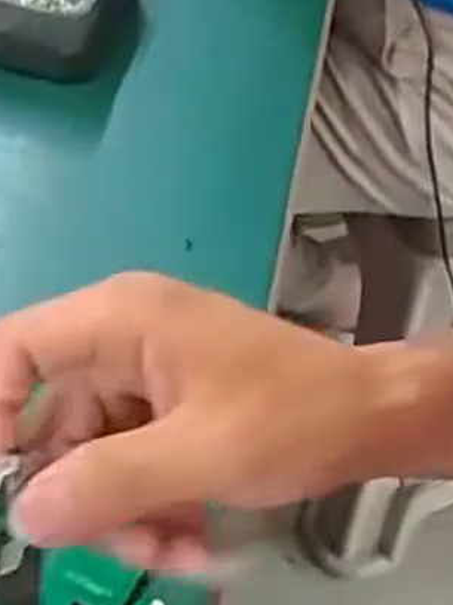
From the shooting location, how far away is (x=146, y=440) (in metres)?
0.296

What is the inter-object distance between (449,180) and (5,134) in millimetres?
400

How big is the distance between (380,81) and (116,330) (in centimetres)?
54.4

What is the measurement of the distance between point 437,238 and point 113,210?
400mm

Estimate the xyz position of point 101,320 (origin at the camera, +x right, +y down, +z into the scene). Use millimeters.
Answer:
(-34, 5, 301)

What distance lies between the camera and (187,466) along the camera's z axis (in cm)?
29.6

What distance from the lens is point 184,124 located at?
0.613 m

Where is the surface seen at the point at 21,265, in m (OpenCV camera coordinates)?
(-0.099, -0.018, 0.529)

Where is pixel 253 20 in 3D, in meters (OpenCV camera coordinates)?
(0.016, -0.176, 0.688)

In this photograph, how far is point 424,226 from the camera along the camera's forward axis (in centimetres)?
88.8

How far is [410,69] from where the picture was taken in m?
0.799

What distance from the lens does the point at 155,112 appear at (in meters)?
0.610

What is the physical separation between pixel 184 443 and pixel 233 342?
0.101 ft

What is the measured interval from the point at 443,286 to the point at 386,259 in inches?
5.66

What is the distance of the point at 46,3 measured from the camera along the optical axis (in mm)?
588

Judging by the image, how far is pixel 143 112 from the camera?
1.995 feet

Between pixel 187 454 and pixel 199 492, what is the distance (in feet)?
0.037

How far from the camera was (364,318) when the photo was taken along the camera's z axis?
1104mm
